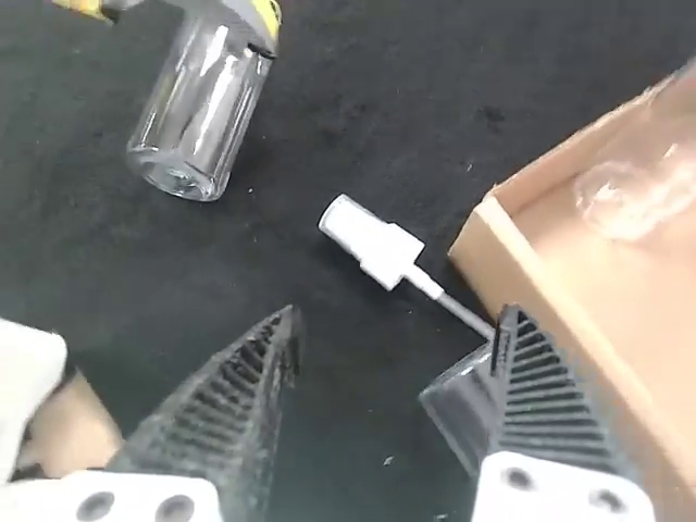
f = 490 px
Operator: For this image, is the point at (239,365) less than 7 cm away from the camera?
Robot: no
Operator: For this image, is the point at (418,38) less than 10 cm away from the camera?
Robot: no
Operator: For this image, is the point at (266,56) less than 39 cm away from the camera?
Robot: yes
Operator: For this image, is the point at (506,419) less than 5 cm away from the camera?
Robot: no
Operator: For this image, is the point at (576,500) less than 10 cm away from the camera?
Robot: yes
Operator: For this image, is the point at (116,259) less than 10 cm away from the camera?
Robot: no
